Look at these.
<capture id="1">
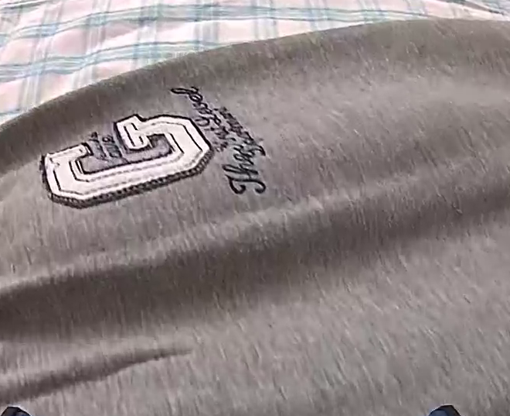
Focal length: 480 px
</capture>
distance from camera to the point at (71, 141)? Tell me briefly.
Maybe 19.4 cm.
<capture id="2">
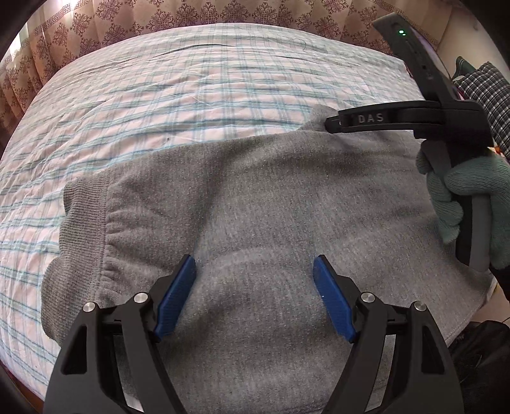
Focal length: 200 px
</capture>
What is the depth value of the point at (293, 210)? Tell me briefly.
14.4 cm from the camera.
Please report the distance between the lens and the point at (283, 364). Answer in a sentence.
The camera is 8.5 cm from the point at (283, 364).
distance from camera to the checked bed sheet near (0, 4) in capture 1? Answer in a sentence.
The checked bed sheet near (0, 4) in capture 1 sits about 28.0 cm away.
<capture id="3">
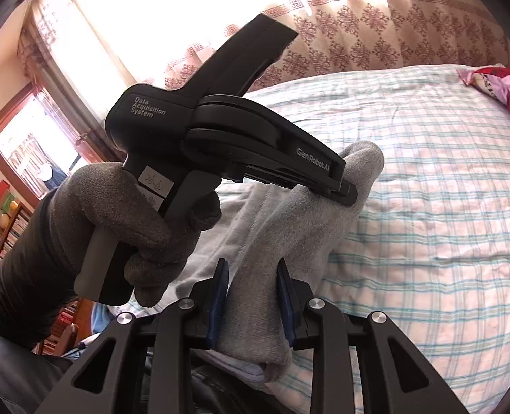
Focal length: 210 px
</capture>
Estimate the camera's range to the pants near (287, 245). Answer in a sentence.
It's roughly 12.6 cm from the lens.
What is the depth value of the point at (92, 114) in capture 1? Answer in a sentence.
The camera is 20.4 cm from the point at (92, 114) in capture 1.
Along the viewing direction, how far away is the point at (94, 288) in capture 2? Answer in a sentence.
That's 8.7 cm.
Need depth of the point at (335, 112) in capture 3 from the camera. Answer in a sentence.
I'd estimate 43.0 cm.
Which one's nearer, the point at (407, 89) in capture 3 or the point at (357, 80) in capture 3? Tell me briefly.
The point at (407, 89) in capture 3, it seems.
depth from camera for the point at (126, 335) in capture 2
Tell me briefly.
4.9 cm.
